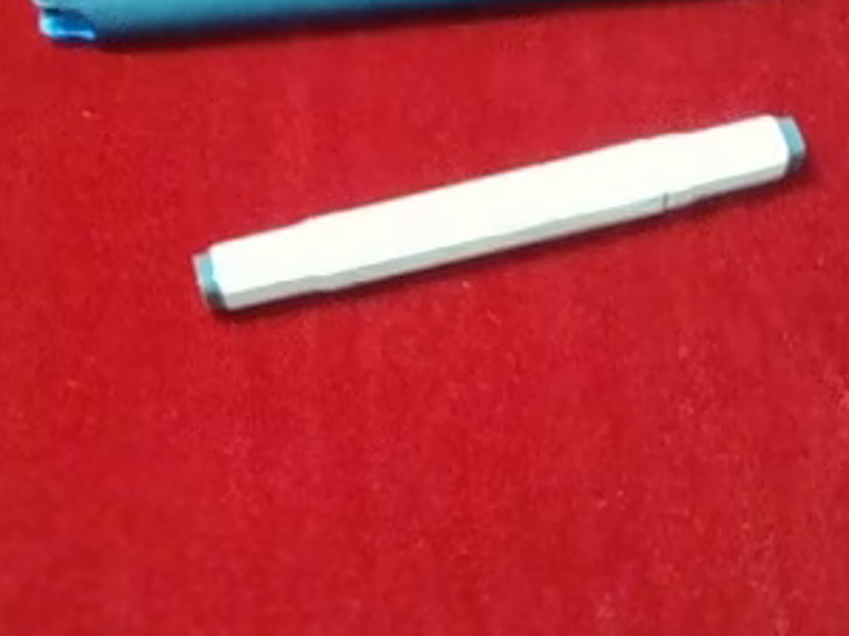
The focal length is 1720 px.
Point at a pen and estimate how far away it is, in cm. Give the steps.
Pixel: (501, 208)
Opposite edges: (199, 284), (801, 141)
Apparent size = √((801 - 199)² + (284 - 141)²) = 619 px
Real size ≈ 15.1 cm
Depth = focal length · real size / apparent size = 1720 · 15.1 / 619 = 42.0 cm
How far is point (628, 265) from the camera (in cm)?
41.9
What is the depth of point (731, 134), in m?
0.425
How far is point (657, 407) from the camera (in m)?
0.400
